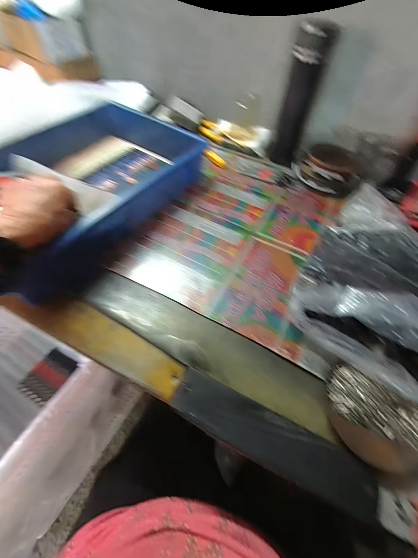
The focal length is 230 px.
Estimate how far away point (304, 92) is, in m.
0.45
